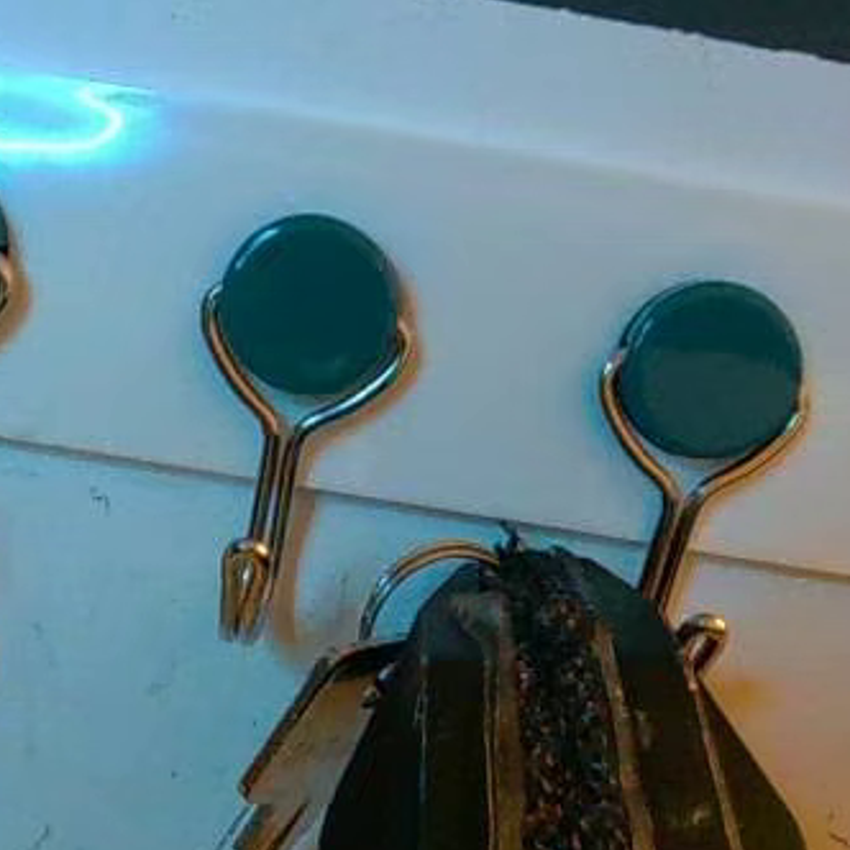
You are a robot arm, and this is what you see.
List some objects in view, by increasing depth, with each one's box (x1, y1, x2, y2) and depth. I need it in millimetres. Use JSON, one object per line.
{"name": "green magnetic hook", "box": [202, 215, 412, 643], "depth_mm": 105}
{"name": "green magnetic hook", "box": [599, 282, 806, 612], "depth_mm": 106}

